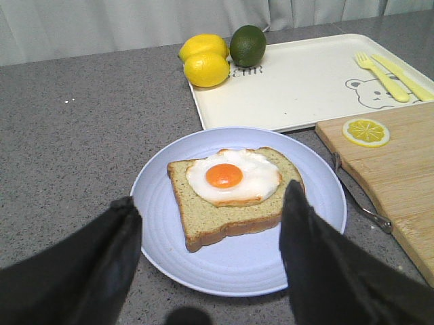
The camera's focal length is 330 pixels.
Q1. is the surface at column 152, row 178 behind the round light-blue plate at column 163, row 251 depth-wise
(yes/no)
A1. yes

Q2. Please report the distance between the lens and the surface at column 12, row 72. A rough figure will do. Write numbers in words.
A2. six hundred fifty-seven millimetres

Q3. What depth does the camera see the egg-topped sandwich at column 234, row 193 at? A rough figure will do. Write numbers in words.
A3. three hundred forty-five millimetres

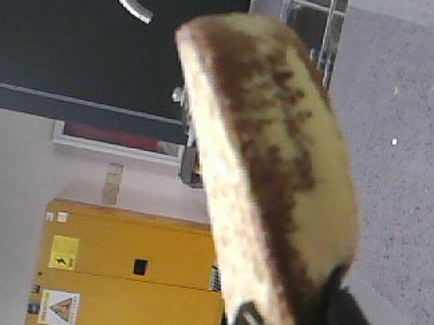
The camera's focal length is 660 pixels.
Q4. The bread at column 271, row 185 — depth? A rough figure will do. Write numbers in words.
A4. ninety-eight millimetres

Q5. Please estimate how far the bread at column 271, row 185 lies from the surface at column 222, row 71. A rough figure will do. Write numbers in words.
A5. twenty millimetres

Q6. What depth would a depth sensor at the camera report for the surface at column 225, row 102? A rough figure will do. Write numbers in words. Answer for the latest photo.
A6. one hundred three millimetres

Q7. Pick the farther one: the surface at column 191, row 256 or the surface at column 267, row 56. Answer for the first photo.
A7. the surface at column 267, row 56

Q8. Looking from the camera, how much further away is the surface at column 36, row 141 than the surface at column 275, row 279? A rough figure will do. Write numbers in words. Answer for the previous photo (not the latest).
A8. one hundred eighty-eight millimetres

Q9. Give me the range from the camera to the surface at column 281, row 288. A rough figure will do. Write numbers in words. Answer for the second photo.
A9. ninety-six millimetres

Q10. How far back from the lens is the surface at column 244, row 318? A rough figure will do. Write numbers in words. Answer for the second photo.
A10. one hundred five millimetres

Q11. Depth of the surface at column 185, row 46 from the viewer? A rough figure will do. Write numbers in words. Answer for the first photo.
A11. five hundred eighty-six millimetres

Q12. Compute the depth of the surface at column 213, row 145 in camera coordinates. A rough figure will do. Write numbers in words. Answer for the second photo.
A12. one hundred ten millimetres

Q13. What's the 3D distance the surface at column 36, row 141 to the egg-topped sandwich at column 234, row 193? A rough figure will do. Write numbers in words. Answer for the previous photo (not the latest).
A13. three hundred eighteen millimetres

